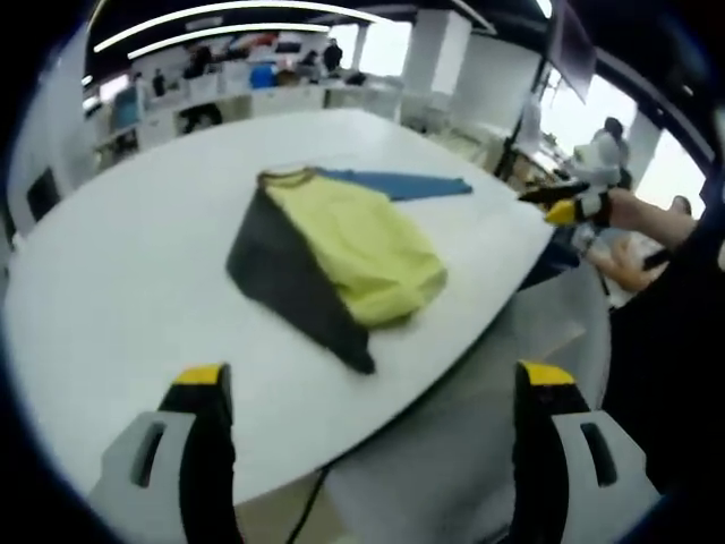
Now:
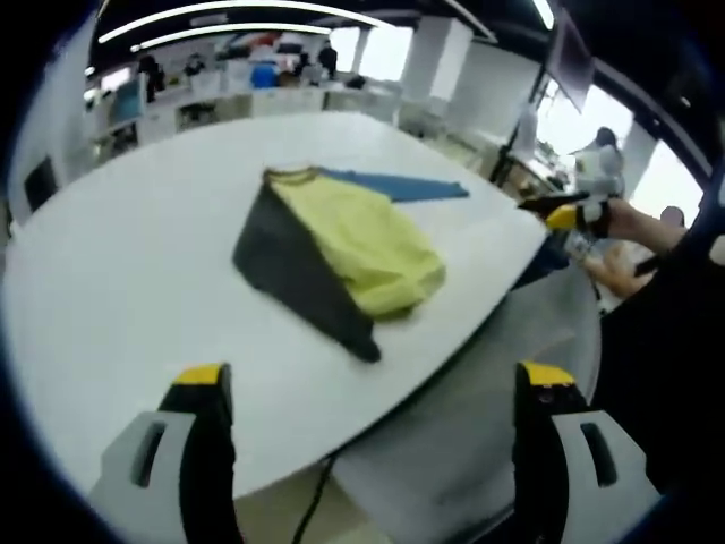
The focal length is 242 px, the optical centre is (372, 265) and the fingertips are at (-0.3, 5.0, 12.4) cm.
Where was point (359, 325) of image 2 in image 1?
[354, 336]
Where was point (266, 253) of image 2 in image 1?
[260, 261]
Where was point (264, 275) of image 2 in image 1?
[258, 284]
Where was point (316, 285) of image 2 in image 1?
[310, 293]
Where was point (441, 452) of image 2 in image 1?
[437, 466]
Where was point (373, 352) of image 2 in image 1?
[367, 364]
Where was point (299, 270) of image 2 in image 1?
[293, 278]
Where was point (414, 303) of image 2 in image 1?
[411, 310]
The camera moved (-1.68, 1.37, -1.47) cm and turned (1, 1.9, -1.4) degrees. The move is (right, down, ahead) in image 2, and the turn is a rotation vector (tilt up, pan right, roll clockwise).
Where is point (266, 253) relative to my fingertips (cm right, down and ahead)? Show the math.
Same point in image 1: (260, 261)
Lens distortion: too large to triangulate
Depth: about 33.1 cm
Right of the camera: about -15.5 cm
Down from the camera: about -1.8 cm
Offset = (right, down, depth) - fingertips = (-15.5, -1.8, 33.1) - (-0.3, 5.0, 12.4) = (-15.2, -6.8, 20.7) cm
Between the fingers? no
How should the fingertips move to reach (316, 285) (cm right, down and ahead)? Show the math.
Same point in image 1: (310, 293)
Lens distortion: too large to triangulate
Depth: about 31.1 cm
Right of the camera = (x - centre x) * depth / focal length = (316 - 372) * 31.1 / 242 = -7.2 cm
Down from the camera = (y - centre y) * depth / focal length = (285 - 265) * 31.1 / 242 = 2.6 cm
Offset = (right, down, depth) - fingertips = (-7.2, 2.6, 31.1) - (-0.3, 5.0, 12.4) = (-6.9, -2.4, 18.7) cm
Between the fingers? no
